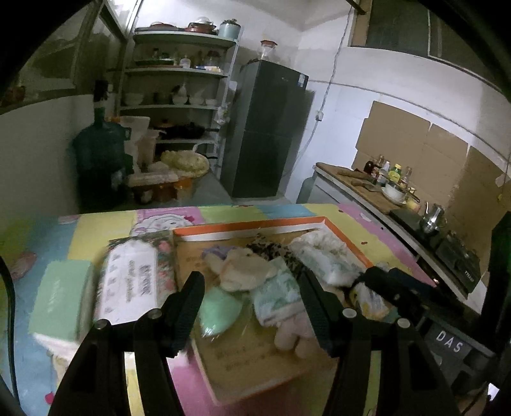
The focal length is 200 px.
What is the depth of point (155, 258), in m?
0.184
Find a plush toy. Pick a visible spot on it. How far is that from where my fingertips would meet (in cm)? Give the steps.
Where the fingertips would meet: pixel (253, 274), depth ≈ 13.1 cm
Plush toy: pixel (246, 267), depth ≈ 19.8 cm
Forward = object depth - fingertip depth = 19.8 - 13.1 = 6.7 cm
Right of the fingertips ≈ -0.8 cm
Down from the fingertips ≈ 1.1 cm
Distance = √(forward² + right² + down²) = √(6.7² + (-0.8)² + 1.1²) = 6.8 cm
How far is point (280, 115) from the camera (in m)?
1.740
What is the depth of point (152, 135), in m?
1.085
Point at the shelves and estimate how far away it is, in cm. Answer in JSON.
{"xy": [179, 106], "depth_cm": 144.6}
